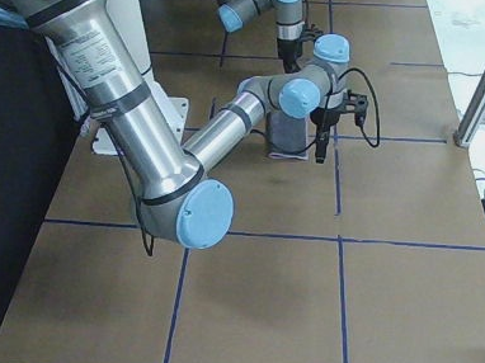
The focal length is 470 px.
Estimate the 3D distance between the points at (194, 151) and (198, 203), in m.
0.233
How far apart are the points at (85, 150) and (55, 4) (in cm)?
89.6
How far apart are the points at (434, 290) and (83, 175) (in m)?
1.012
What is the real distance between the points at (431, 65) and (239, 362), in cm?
130.2
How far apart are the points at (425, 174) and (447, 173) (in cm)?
6.6
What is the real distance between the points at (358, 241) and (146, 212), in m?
0.624
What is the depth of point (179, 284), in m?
1.156
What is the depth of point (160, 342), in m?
1.074
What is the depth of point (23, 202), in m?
1.355
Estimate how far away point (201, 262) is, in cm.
119.7
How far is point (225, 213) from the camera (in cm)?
79.7
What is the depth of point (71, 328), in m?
1.090
